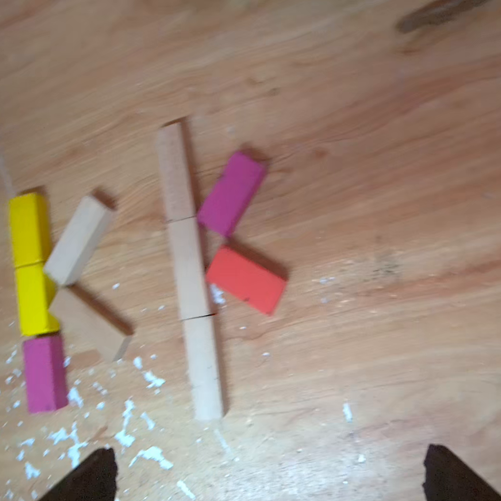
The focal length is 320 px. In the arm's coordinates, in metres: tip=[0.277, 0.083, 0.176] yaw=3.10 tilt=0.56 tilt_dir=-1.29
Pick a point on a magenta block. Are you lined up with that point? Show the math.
Magenta block: pixel (221, 211)
Spot straight below the gripper: (315, 365)
Gap right in the picture ≈ -0.074 m
Gap up in the picture ≈ 0.114 m
Picture right, in the arm's axes = (cos(yaw), sin(yaw)) = (cos(3.10), sin(3.10)) = (-0.999, 0.042)
Picture up, in the arm's axes = (-sin(yaw), cos(yaw)) = (-0.042, -0.999)
Move = gap right · picture right + gap up · picture up = -0.074 · (-0.999, 0.042) + 0.114 · (-0.042, -0.999) = (0.069, -0.117) m
Target = tip + move = (0.277, 0.083) + (0.069, -0.117) = (0.346, -0.034) m
Distance to move = √(0.069² + (-0.117)²) = 0.136 m
Lined up (within 0.02 m)? 0.136 ≥ 0.02, so no
